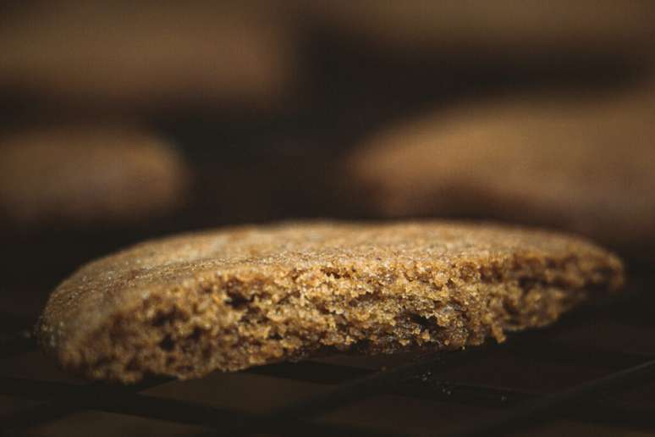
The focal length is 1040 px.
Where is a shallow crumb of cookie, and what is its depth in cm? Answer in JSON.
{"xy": [319, 301], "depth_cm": 11.0}
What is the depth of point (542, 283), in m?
0.122
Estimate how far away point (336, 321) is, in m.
0.111
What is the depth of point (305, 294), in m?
0.109
